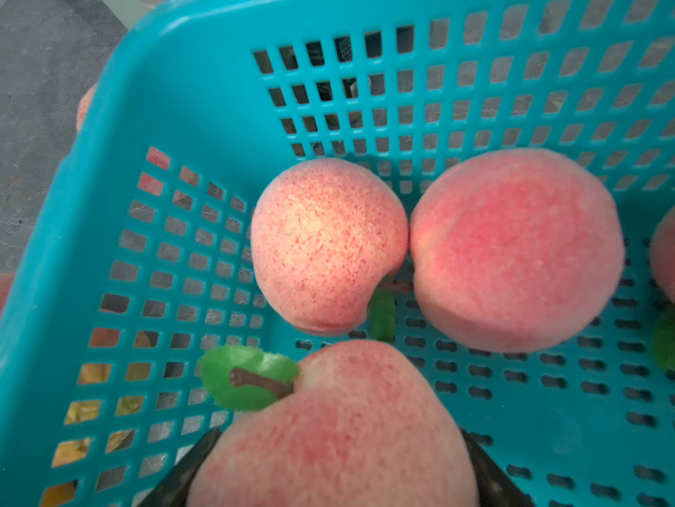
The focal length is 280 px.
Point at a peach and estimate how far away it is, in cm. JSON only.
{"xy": [330, 222], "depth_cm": 10.0}
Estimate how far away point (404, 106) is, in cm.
11.7
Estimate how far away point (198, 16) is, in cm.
10.0
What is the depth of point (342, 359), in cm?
7.9
